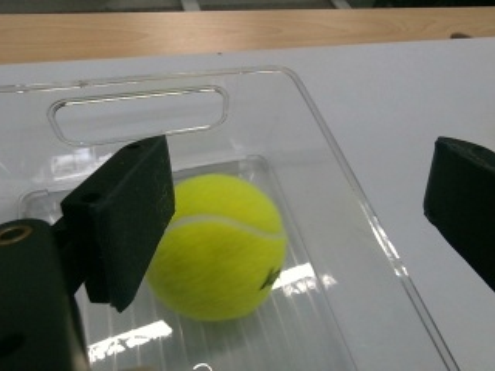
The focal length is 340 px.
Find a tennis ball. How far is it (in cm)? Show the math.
Pixel: (221, 249)
Edges: (199, 318), (244, 180)
Size in pixels = √((244 - 199)² + (318 - 180)²) = 145 px
True size ≈ 6.1 cm
Distance from the camera = focal length × true size / size in pixels = 340 × 6.1 / 145 = 14.3 cm
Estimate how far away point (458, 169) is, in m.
0.089
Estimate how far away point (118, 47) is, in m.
0.313
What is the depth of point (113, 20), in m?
0.332
